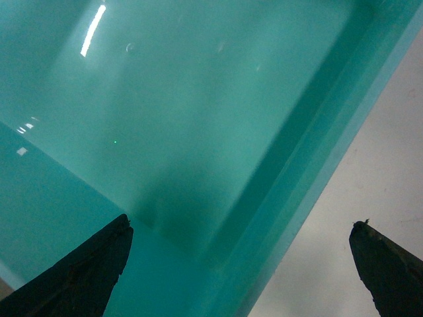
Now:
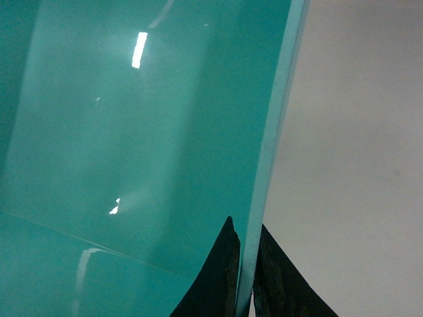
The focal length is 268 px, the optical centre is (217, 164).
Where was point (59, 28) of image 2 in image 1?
out of view
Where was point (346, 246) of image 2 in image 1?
[405, 209]
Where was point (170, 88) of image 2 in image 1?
out of view
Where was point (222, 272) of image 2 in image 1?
on the gripper
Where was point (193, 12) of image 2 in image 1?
out of view
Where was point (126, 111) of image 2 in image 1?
out of view
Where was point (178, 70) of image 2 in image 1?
out of view
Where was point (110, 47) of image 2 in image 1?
out of view
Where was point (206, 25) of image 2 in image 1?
out of view
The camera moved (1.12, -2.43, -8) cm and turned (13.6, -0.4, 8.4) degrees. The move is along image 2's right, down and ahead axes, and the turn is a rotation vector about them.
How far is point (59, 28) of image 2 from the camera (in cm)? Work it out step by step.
Match in image 1: out of view, so can't triangulate
Depth by eye ≈ 21.6 cm
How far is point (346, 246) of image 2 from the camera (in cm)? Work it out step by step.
Match in image 1: (405, 209)
Lens distortion: small
Without the rotation = (405, 209) rotated by (-13.6, 0.4, -8.4) degrees = (429, 248)
Shift in x = 429 - 346 = 83 px
Pixels from centre = 429 - 217 = 212 px
Depth = (focal length · move right - pixels from centre · move ahead) / shift = (268 · 1.12 - 212 · (-8)) / 83 = (300.16 - (-1696)) / 83 = 1996.16 / 83 = 24.1 cm
